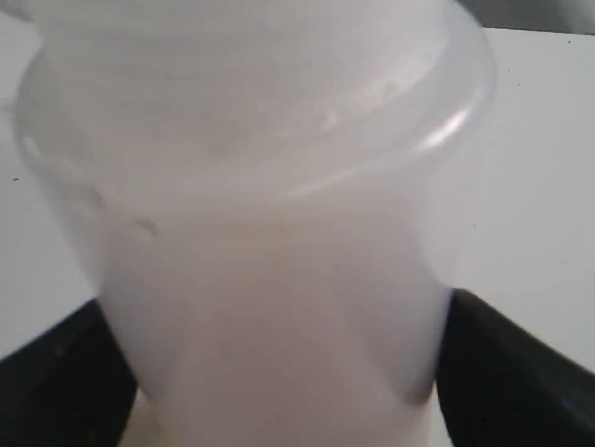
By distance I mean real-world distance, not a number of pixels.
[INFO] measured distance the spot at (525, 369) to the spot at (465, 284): 153 mm.
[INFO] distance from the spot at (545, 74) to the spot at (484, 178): 117 mm.
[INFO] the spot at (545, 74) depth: 350 mm.
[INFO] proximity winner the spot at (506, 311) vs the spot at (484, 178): The spot at (506, 311).
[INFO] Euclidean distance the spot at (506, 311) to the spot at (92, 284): 172 mm.
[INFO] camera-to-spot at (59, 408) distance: 81 mm.
